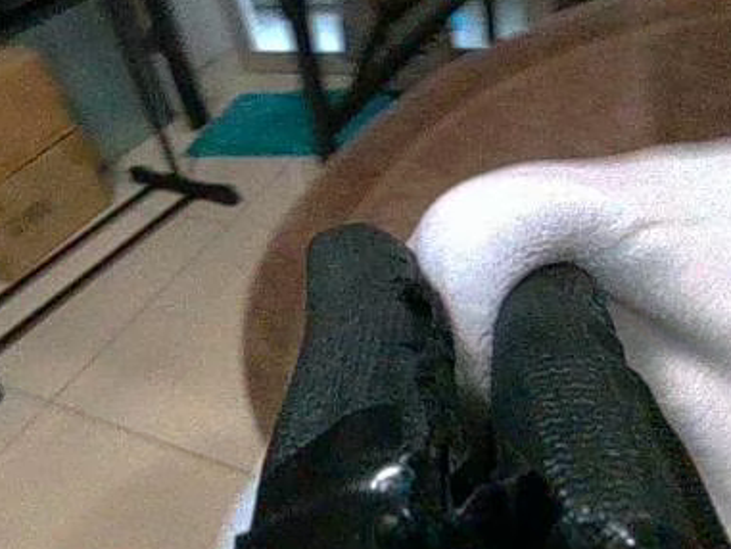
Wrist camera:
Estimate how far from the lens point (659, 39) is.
20.4 in
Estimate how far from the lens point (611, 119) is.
20.5 in
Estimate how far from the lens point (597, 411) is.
2.5 in
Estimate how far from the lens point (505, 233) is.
3.1 in
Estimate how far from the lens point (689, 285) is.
3.6 in
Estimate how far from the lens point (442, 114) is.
22.0 in
